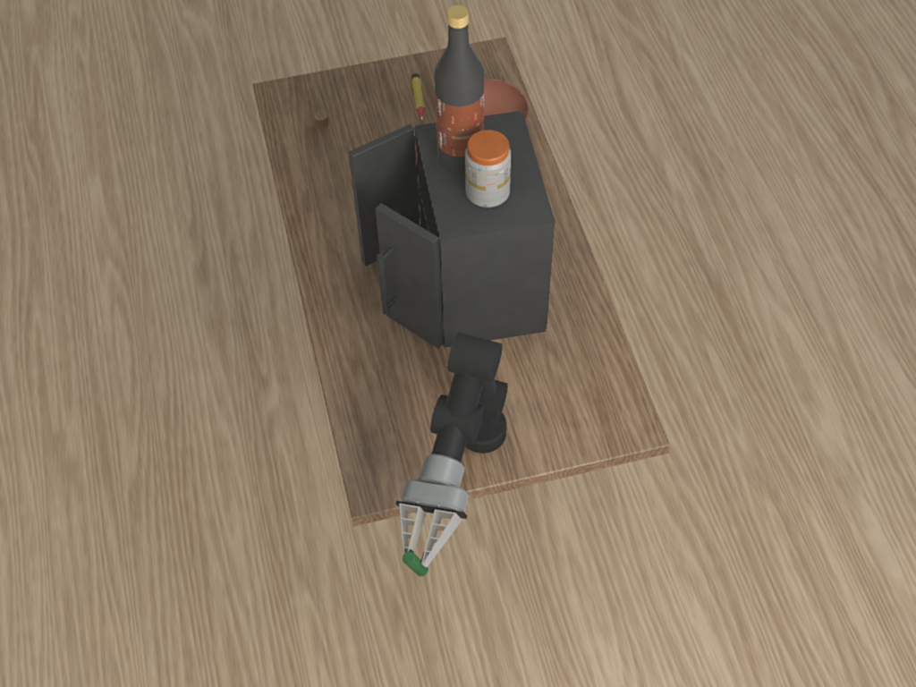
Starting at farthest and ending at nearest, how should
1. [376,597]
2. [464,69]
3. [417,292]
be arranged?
[376,597] → [417,292] → [464,69]

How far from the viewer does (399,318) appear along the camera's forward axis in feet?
7.338

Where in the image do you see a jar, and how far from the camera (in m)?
[487, 168], 1.942 m

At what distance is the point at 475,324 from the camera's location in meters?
2.183

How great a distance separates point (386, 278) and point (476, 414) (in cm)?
37.1

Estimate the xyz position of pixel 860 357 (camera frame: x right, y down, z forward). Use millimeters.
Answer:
(981, 34, 3091)

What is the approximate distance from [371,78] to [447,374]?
2.455 feet

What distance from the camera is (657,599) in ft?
8.987

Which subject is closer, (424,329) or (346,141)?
(424,329)

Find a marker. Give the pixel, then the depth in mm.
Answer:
(418,94), 2559 mm

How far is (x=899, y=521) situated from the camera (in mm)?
2838

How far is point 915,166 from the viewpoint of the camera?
344.4 cm

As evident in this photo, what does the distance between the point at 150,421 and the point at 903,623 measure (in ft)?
5.758

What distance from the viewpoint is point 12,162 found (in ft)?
11.490

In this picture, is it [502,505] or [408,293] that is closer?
[408,293]

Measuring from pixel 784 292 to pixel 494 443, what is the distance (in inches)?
54.96

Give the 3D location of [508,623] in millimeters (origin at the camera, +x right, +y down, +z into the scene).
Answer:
(108, 599, 2713)

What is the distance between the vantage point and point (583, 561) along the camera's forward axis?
2.793 metres

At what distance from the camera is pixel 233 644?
8.843 feet
